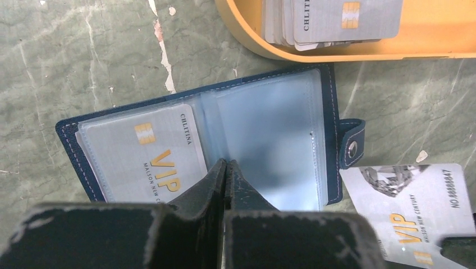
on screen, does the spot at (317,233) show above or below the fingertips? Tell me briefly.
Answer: The spot at (317,233) appears below the fingertips in the frame.
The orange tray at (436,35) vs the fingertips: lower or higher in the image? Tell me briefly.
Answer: In the image, the orange tray at (436,35) appears higher than the fingertips.
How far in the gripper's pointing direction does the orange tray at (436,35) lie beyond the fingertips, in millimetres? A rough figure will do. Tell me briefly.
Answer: About 65 mm along the axis.
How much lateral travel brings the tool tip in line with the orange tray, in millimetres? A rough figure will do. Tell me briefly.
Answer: 131 mm right, roughly.
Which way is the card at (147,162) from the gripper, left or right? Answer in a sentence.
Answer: I'm going with left.
